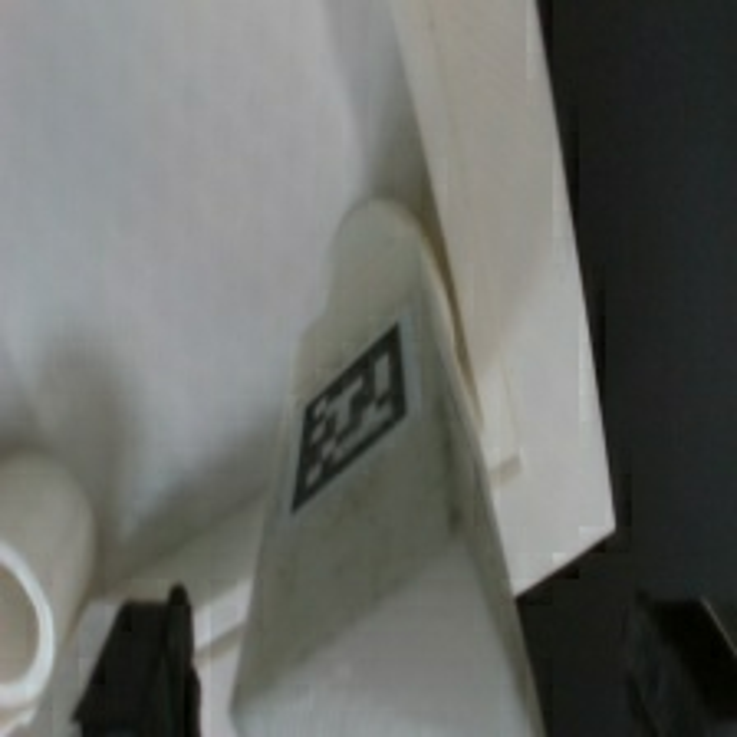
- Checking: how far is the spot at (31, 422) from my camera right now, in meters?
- About 0.157 meters.
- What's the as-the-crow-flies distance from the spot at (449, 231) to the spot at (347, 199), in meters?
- Around 0.036 meters, point to point.
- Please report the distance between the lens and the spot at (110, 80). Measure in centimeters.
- It's roughly 13.6 centimeters from the lens.
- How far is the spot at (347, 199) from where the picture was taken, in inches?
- The depth is 5.7 inches.
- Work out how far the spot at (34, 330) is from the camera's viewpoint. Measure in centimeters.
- Maybe 15.1 centimeters.
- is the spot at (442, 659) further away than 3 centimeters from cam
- Yes
